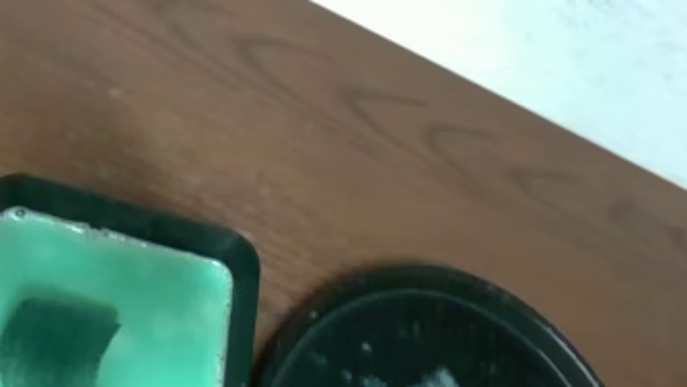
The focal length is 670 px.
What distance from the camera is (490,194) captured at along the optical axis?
674 millimetres

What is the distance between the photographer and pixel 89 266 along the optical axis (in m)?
0.428

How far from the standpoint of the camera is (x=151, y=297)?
440mm

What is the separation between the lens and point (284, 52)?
24.89 inches

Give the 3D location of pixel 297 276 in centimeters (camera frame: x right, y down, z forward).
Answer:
(-3.7, 6.5, 51.7)

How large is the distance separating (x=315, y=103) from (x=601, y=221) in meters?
0.335

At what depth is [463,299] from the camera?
57.6 cm

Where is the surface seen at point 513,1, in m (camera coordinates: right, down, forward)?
(0.156, -0.179, 0.668)

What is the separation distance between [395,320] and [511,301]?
0.374ft

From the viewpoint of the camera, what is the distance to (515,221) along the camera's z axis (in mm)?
672

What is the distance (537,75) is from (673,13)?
128mm

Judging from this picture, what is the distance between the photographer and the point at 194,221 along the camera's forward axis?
0.463 metres

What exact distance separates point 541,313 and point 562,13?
283 mm

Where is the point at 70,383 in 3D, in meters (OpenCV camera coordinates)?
(-0.168, 0.117, 0.387)

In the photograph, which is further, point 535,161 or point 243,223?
point 535,161

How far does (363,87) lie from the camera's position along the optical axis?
66.0cm

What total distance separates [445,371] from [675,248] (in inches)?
14.97

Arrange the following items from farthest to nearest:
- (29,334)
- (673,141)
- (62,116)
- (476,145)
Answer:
(673,141)
(476,145)
(62,116)
(29,334)

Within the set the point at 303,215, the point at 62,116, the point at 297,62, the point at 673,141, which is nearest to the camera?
the point at 62,116

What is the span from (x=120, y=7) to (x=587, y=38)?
17.48 inches

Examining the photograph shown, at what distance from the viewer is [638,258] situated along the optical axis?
74.0cm

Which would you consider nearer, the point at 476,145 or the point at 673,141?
the point at 476,145
